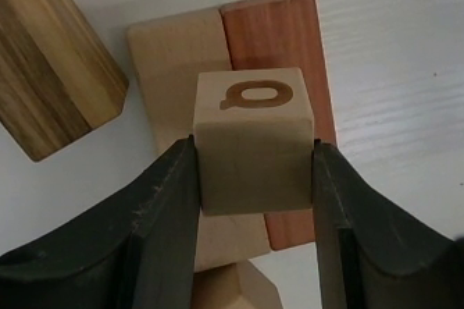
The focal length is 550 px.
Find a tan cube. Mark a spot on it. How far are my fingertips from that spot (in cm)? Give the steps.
Where the fingertips would meet: pixel (255, 152), depth ~ 14.9 cm
Tan cube: pixel (254, 121), depth ~ 13.4 cm
Ahead = object depth - fingertip depth = 13.4 - 14.9 = -1.5 cm
Right of the fingertips ~ 0.1 cm
Down from the fingertips ~ -0.9 cm
Distance = sqrt(ahead**2 + right**2 + down**2) = sqrt((-1.5)**2 + 0.1**2 + (-0.9)**2) = 1.8 cm
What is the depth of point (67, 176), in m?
0.19
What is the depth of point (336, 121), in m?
0.20
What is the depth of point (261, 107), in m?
0.14
